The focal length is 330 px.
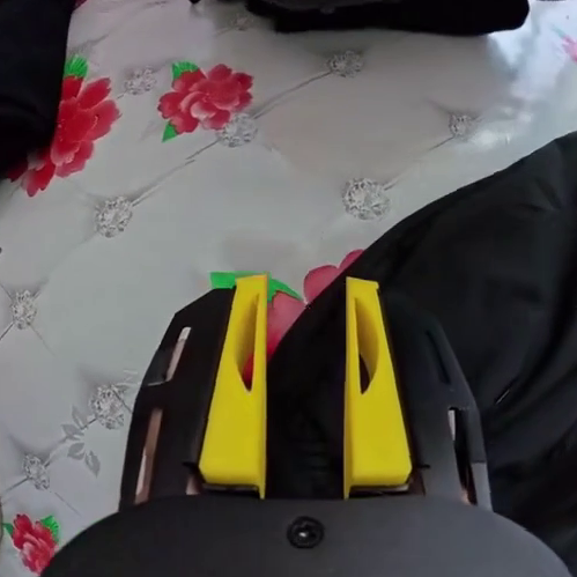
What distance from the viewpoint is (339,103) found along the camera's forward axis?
0.797ft

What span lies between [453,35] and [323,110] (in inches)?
7.54

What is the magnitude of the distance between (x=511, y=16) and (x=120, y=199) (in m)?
0.419

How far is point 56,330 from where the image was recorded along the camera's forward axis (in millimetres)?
230

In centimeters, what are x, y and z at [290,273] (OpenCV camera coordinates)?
(0.1, -1.0, 22.3)

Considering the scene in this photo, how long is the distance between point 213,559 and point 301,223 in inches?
8.16

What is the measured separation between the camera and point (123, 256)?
9.19 inches

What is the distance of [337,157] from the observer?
0.770 feet

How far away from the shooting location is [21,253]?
0.242 meters

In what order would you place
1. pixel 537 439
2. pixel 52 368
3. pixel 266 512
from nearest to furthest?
pixel 266 512, pixel 537 439, pixel 52 368

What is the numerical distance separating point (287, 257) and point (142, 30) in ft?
1.032

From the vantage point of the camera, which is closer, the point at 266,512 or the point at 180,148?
the point at 266,512

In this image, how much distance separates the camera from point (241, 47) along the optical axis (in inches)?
10.19

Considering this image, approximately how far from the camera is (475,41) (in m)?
0.252

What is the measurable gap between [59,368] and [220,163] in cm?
21.1

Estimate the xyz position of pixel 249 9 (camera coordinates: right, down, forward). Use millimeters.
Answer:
(-47, -290, 264)

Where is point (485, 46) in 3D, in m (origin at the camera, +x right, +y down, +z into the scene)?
(0.209, -0.262, 0.251)

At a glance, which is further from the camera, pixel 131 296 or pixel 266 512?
pixel 131 296

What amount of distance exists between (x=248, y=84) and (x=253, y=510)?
297mm

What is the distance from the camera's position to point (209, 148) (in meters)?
0.242

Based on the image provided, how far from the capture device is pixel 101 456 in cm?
21.4

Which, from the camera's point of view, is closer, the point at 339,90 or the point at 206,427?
the point at 206,427

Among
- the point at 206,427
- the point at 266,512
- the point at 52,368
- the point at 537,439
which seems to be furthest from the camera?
the point at 52,368
